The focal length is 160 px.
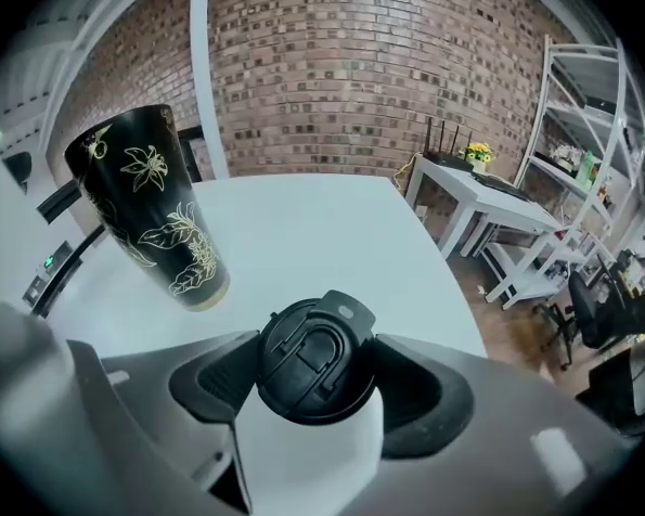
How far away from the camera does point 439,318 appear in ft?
0.52

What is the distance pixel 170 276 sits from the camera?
12.5 cm

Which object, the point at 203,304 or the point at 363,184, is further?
the point at 363,184

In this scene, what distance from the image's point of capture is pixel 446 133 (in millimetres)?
730

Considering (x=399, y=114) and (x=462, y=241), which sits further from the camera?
(x=462, y=241)

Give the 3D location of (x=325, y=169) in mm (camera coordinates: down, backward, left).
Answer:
(-588, -1006, -23)

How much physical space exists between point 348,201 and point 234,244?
0.24 m

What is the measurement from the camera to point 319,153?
0.93 m

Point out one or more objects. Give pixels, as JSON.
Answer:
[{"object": "lid", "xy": [314, 360]}]

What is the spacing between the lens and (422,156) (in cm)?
79.5

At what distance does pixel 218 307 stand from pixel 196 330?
0.120 ft

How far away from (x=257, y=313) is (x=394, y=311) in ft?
0.50

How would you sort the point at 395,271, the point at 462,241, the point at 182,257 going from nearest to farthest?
the point at 182,257 → the point at 395,271 → the point at 462,241

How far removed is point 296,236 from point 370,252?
0.12 m

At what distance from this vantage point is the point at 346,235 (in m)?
0.26

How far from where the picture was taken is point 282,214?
30.3cm

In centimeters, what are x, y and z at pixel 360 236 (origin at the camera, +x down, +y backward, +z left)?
(-3.4, -25.4, -6.0)

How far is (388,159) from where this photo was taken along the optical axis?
92.1 cm
